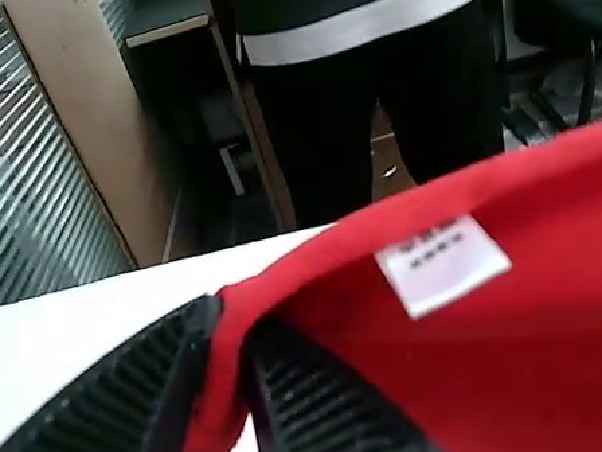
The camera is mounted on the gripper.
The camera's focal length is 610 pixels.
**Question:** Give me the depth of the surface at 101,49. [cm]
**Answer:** Approximately 160.9 cm

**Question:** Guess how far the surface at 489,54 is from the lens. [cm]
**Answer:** Approximately 89.7 cm

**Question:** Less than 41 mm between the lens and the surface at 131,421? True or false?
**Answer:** False

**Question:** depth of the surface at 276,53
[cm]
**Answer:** Approximately 82.6 cm

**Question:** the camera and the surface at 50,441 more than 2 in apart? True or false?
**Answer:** True

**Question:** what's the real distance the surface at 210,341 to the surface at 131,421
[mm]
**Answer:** Approximately 30 mm

